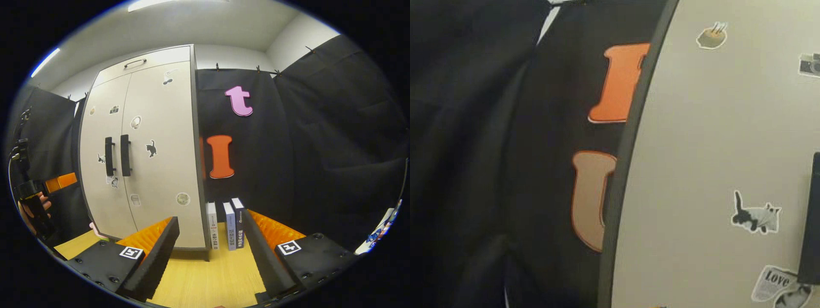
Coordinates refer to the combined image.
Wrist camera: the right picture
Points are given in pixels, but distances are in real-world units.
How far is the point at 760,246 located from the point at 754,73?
0.767 ft

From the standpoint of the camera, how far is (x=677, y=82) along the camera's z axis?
1.255 ft

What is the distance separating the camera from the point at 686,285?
31.5 centimetres

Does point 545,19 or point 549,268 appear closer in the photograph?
point 549,268

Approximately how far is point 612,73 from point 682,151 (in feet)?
2.28

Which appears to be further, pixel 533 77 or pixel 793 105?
pixel 533 77

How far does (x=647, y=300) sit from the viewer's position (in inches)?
12.99

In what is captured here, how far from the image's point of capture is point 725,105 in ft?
1.14

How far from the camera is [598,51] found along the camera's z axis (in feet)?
3.36

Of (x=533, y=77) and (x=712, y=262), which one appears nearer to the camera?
(x=712, y=262)

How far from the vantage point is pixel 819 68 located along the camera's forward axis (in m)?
0.31

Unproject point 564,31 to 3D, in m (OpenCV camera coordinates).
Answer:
(-0.228, -0.500, 1.097)

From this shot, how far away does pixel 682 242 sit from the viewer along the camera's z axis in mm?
329

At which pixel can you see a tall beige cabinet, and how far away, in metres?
(721, 135), 0.339 metres

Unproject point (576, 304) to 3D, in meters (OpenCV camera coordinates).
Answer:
(-0.161, 0.498, 0.856)

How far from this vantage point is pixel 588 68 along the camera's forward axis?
40.09 inches

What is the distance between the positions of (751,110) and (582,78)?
767mm

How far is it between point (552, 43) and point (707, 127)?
917mm
